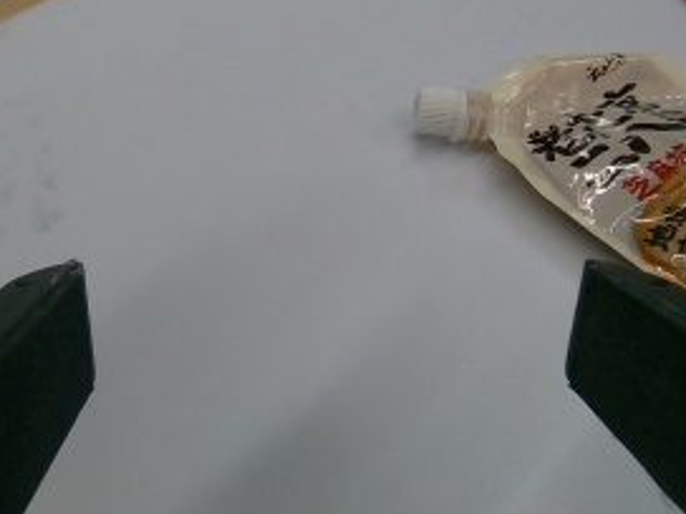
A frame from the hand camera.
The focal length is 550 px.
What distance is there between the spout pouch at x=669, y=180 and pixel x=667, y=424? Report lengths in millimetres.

Straight line: 127 millimetres.

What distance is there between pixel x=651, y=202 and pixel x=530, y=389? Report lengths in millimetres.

Straight line: 72 millimetres.

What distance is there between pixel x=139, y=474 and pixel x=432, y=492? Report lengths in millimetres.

Straight line: 78 millimetres.

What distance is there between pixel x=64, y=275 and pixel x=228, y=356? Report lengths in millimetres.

Straight line: 88 millimetres.

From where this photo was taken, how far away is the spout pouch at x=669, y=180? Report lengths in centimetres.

18.3 centimetres, roughly.

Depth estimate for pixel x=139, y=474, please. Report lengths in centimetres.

The camera is 14.5 centimetres from pixel x=139, y=474.

